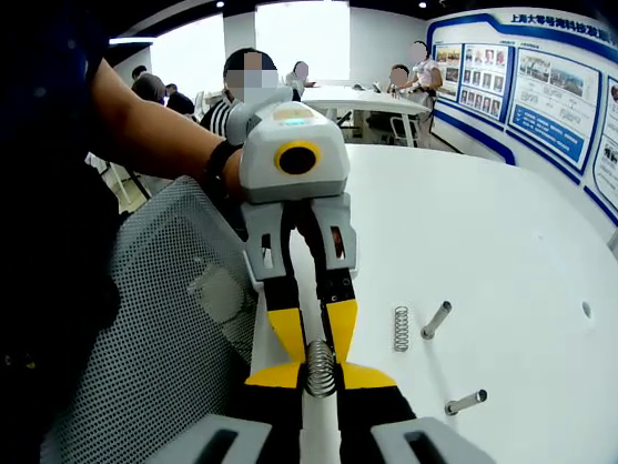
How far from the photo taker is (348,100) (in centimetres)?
176.9

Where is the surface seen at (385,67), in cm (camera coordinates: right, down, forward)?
(134.0, -310.1, 338.4)

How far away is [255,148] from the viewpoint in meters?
0.131

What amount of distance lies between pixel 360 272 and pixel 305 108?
22.0cm

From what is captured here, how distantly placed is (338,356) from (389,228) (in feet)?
0.924

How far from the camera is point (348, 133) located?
3.386 metres

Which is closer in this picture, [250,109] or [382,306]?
[250,109]

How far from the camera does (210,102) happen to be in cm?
313.9

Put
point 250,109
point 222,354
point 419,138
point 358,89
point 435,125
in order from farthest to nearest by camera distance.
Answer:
point 435,125 > point 358,89 > point 419,138 > point 222,354 > point 250,109

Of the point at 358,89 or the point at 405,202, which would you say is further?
the point at 358,89

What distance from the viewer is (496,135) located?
1967 millimetres

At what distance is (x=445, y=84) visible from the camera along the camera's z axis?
279.2 cm

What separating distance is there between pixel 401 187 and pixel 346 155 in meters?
0.377

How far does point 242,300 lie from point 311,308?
89mm

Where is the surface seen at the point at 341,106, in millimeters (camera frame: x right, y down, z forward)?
(260, -1092, 1798)

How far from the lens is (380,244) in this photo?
34.0 cm

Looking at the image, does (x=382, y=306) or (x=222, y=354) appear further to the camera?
(x=382, y=306)

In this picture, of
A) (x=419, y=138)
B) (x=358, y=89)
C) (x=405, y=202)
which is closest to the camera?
(x=405, y=202)

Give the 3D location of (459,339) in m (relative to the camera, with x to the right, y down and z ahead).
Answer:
(0.174, 0.121, 0.208)

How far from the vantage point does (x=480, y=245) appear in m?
0.327

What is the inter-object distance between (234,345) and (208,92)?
4.076 meters

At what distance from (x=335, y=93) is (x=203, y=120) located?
2.009m

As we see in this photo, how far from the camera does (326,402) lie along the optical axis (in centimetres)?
17.5
